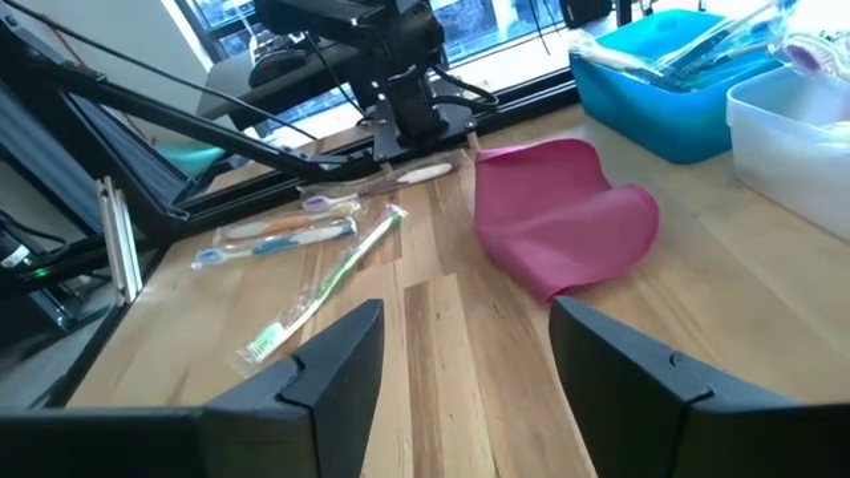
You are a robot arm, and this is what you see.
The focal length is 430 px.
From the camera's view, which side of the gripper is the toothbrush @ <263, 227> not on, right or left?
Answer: Right
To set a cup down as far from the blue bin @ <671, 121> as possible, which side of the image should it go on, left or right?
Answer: Left
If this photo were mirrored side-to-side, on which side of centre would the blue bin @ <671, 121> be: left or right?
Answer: Left
